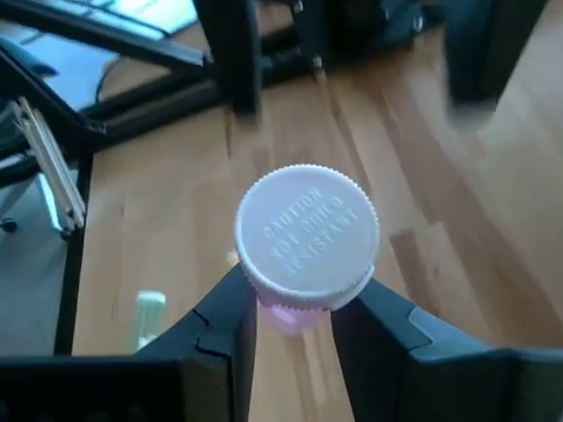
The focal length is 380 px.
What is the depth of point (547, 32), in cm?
36.0
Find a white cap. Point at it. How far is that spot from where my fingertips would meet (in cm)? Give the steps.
Where the fingertips would meet: at (296, 276), depth ≈ 10.9 cm
White cap: at (307, 227), depth ≈ 6.8 cm
Ahead = object depth - fingertip depth = 6.8 - 10.9 = -4.1 cm
Right of the fingertips ≈ -0.2 cm
Down from the fingertips ≈ -1.6 cm
Straight-line distance = √(ahead² + right² + down²) = √((-4.1)² + (-0.2)² + (-1.6)²) = 4.4 cm
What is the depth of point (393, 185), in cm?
33.9
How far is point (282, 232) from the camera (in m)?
0.068
